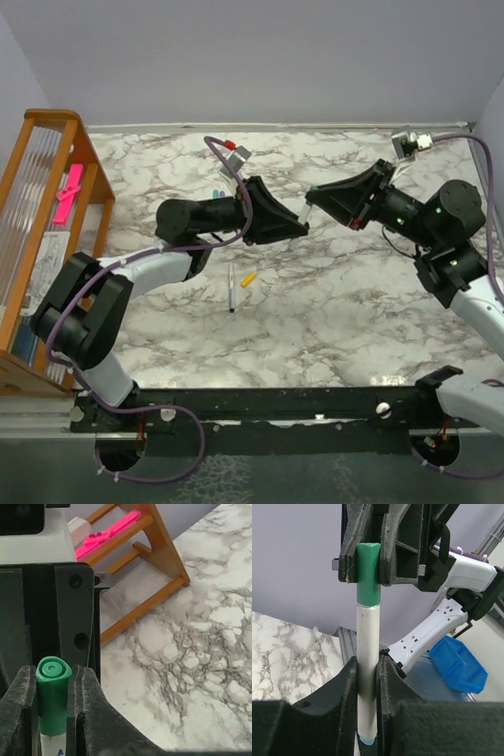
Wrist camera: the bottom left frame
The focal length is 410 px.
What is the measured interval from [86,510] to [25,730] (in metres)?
0.759

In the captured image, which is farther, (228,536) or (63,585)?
(228,536)

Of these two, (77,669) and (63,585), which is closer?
(77,669)

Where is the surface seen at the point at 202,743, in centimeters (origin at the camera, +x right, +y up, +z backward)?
(9.3, -14.0, -52.1)

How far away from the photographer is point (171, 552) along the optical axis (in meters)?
0.685

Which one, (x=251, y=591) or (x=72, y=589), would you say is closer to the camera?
(x=72, y=589)

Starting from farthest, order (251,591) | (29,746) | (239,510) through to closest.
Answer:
(239,510) > (251,591) > (29,746)

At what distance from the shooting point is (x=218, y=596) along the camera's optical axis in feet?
2.274

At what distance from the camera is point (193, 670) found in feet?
1.989

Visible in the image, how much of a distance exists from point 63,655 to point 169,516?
0.744 metres

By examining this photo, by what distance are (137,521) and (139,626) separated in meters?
0.182

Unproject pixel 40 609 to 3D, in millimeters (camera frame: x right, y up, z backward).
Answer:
(-49, 12, -228)

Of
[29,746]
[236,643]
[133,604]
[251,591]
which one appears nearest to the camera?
[29,746]

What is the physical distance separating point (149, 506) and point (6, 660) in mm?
491

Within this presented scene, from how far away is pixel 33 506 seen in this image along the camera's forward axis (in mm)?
214

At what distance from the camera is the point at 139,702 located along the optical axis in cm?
60.9

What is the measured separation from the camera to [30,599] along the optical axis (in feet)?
0.735

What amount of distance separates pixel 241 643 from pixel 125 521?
26.2 centimetres

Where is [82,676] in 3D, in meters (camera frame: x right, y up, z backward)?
(-0.014, -0.015, -0.127)

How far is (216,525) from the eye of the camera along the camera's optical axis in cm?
83.9

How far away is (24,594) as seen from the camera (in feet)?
0.704

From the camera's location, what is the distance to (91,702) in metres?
0.103

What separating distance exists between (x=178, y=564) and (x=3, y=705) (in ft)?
2.064
